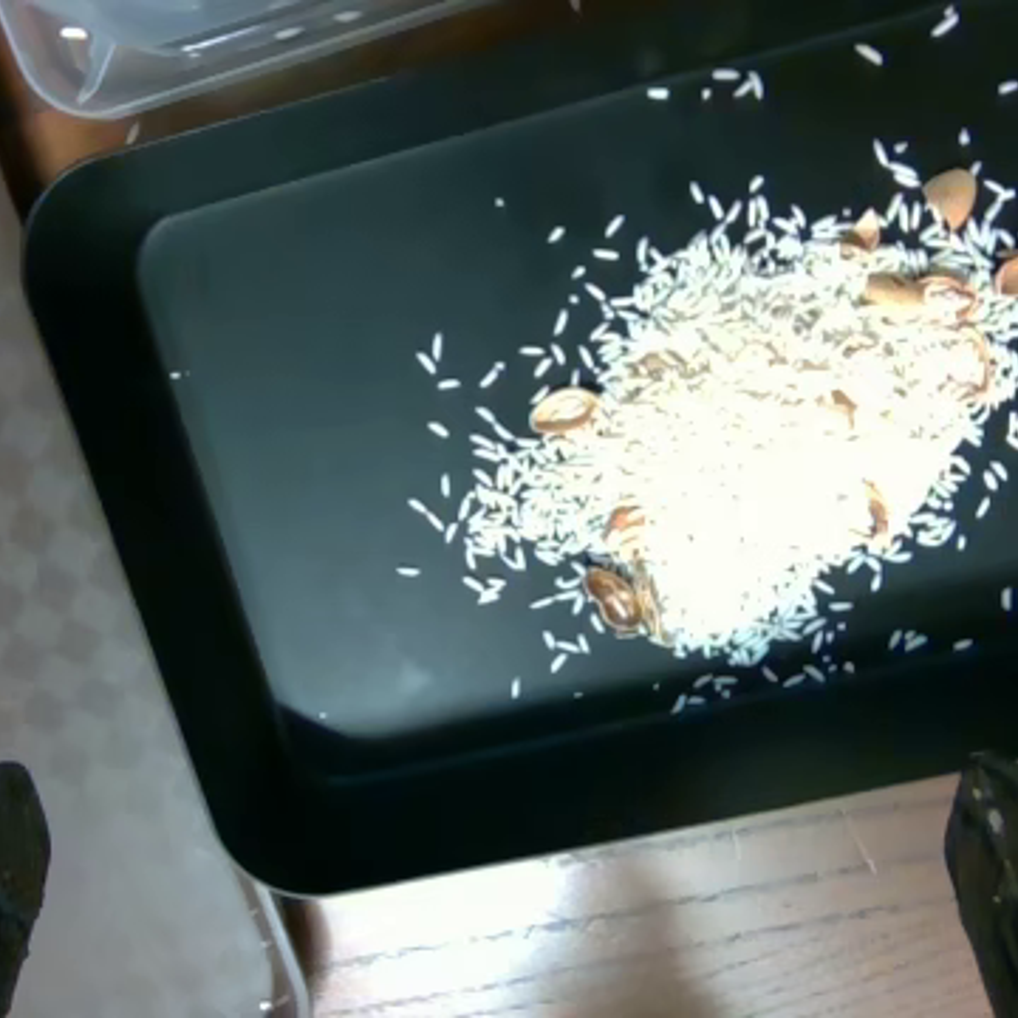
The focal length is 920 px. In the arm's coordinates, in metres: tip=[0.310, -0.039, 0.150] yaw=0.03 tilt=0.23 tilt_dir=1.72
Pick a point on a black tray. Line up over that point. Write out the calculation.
Black tray: pixel (255, 253)
Where the gripper would land: (496, 518)
Offset right in the picture ≈ -0.064 m
Offset up in the picture ≈ 0.070 m
Picture right, in the arm's axes = (cos(yaw), sin(yaw)) = (cos(0.03), sin(0.03)) = (1.000, 0.030)
Picture up, in the arm's axes = (-sin(yaw), cos(yaw)) = (-0.030, 1.000)
Move = offset right * picture right + offset up * picture up = -0.064 * (1.000, 0.030) + 0.070 * (-0.030, 1.000) = (-0.066, 0.068) m
Goal = tip + move = (0.310, -0.039) + (-0.066, 0.068) = (0.244, 0.029) m
Length of the move = sqrt((-0.066)^2 + 0.068^2) = 0.095 m
Lined up to begin with (within 0.02 m)? 0.095 >= 0.02, so no
